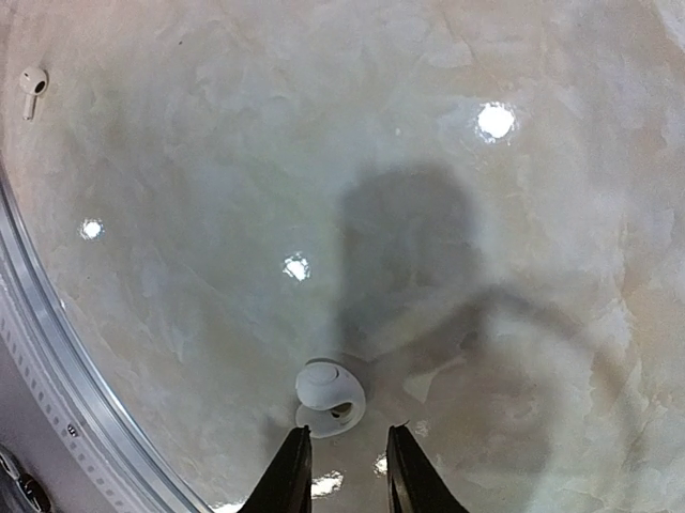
camera depth of the point at 610,78 - 75mm
the point at 415,201 distance from viewpoint - 98mm
the point at 520,172 depth estimate - 88mm
the point at 410,464 distance from viewpoint - 71mm
the point at 519,192 vs the point at 274,238 nearer - The point at 519,192
